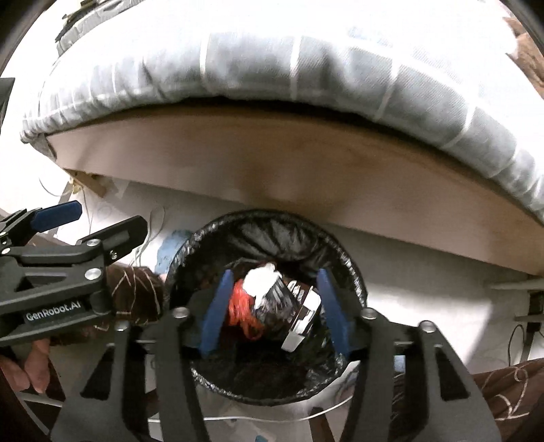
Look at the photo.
Q1. What's the camera's distance to the trash located at <272, 299>? [centimetres] Answer in JSON.
A1. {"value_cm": 38}

Q2. The bin located at <350, 272> or the point at <232, 85>: which one is nearer the camera? Answer in JSON.
A2. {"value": "point at <232, 85>"}

Q3. Which one's nearer, the point at <125, 238> or the point at <249, 216>? Answer in JSON.
A3. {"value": "point at <125, 238>"}

Q4. Which is nearest the camera out of the point at <396, 186> and the point at <136, 78>? Answer in JSON.
A4. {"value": "point at <136, 78>"}

Q5. What's the depth of the point at <282, 251> in this frame? [centimetres] Answer in JSON.
A5. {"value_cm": 37}

